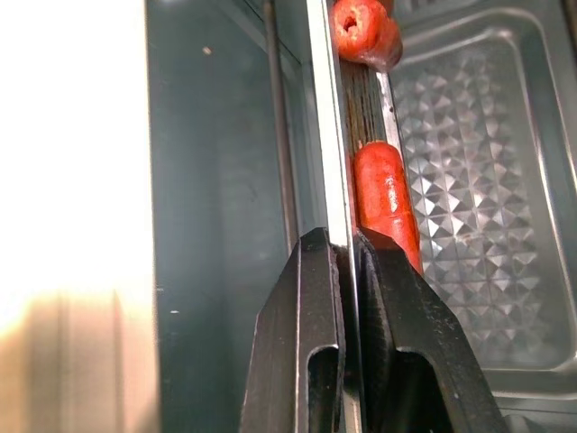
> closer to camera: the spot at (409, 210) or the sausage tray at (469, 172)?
The spot at (409, 210) is closest.
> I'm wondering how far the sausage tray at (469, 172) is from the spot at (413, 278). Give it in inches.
9.1 inches or so.
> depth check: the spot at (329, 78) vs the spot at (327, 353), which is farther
The farther one is the spot at (329, 78).
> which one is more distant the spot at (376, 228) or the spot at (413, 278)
The spot at (376, 228) is the more distant one.
